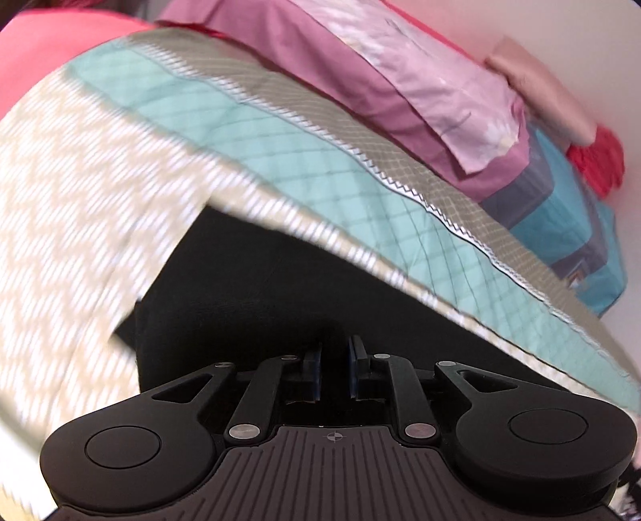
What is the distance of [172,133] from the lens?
0.724 ft

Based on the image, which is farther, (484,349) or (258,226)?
(484,349)

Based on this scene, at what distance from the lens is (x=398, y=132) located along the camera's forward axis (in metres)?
0.686

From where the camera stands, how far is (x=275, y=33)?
543mm

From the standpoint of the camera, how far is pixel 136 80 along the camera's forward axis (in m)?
0.215

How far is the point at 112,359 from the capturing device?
159mm

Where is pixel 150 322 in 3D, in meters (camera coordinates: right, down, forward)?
(-0.122, 0.034, 0.173)

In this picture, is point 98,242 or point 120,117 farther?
point 120,117

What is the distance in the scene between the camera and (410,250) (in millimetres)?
287

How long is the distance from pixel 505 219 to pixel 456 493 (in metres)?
0.916

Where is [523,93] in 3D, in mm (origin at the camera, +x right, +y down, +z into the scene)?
(651, -606, 718)

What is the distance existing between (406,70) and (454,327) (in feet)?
2.001

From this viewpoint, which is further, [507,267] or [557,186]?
[557,186]

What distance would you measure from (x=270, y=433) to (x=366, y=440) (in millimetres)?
23

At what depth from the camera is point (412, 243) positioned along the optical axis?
28.9cm

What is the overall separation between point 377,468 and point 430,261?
26.2cm

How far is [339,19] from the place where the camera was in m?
0.530

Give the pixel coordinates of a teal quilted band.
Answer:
(280, 140)
